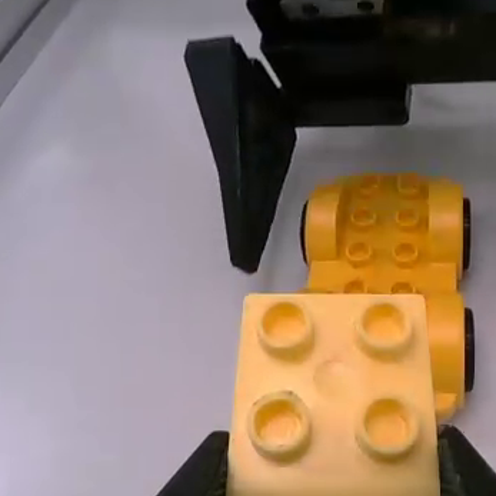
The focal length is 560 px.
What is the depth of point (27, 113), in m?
0.335
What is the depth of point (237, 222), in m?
0.193
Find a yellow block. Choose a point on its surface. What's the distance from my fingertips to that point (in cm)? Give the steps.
Where the fingertips would meet: pixel (331, 462), depth ≈ 9.5 cm
Yellow block: pixel (333, 475), depth ≈ 8.5 cm
Ahead = object depth - fingertip depth = 8.5 - 9.5 = -1.0 cm
Right of the fingertips ≈ 0.0 cm
Down from the fingertips ≈ -0.2 cm
Distance = √(ahead² + right² + down²) = √((-1.0)² + 0.0² + (-0.2)²) = 1.0 cm
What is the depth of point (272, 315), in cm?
9.9
